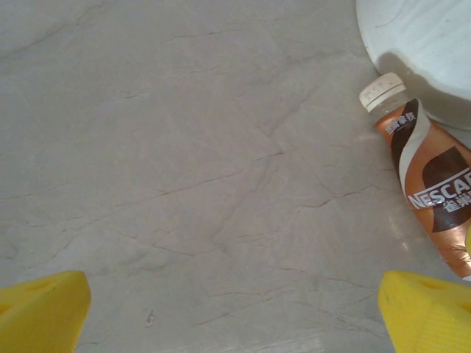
Sideways, where's the round cream-white bin seen at (417, 40) compared to the fingertips? (in metres) Return JSON. Positive means left.
Answer: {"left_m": -0.135}
Still short of the round cream-white bin seen at (417, 40) after the jaws advance 0.066 m straight ahead? Return JSON.
Answer: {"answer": true}
wrist view, how much up or down to line the jaws with the round cream-white bin seen at (417, 40)? (in metres) Return JSON. Use signs: + is up.
Answer: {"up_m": 0.071}
